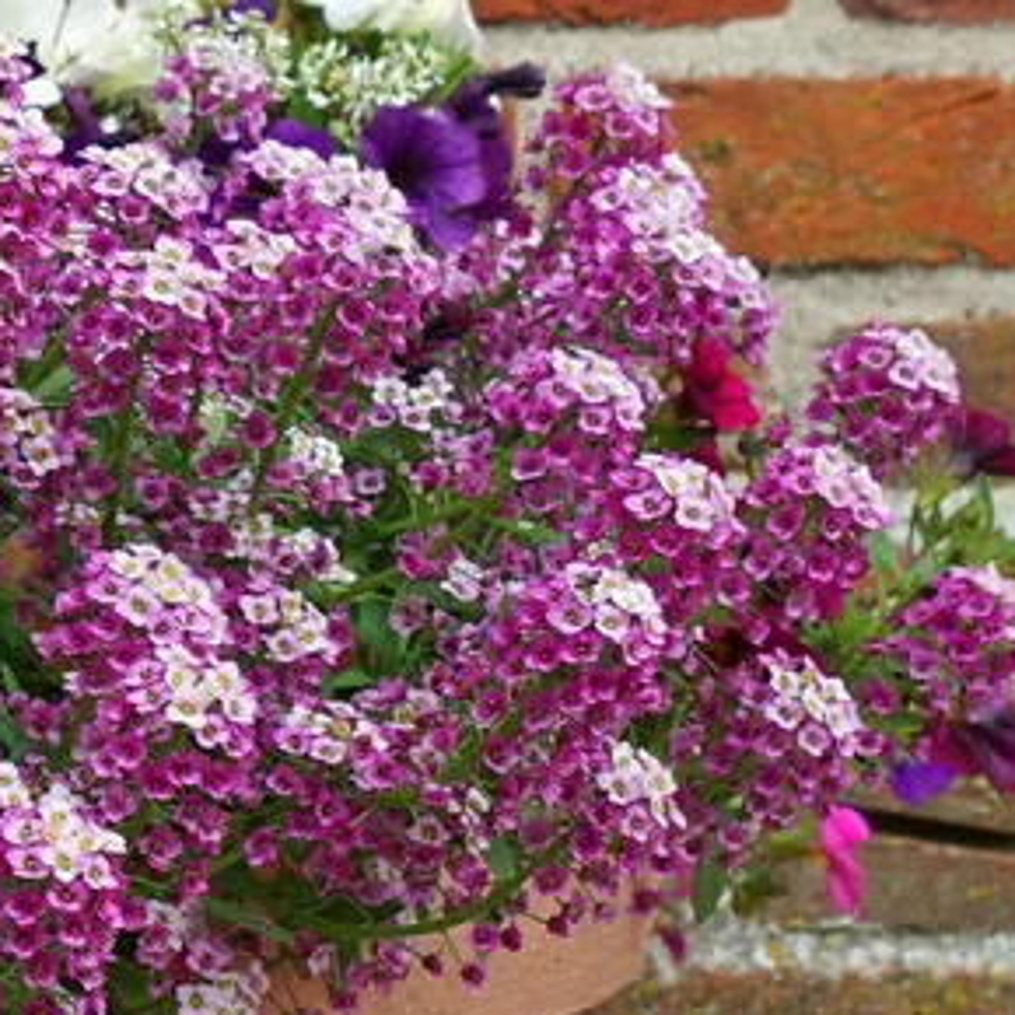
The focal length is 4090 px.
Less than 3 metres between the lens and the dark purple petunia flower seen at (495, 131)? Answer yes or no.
Yes.
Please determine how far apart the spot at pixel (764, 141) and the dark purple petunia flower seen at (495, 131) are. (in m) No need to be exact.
I'd say 0.20 metres.
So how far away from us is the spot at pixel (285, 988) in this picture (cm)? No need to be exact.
Estimated at 89 centimetres.
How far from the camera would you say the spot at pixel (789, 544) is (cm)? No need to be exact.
Approximately 89 centimetres.
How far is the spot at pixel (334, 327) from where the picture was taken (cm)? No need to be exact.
I'd say 87 centimetres.
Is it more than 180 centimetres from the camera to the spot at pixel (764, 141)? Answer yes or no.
No.
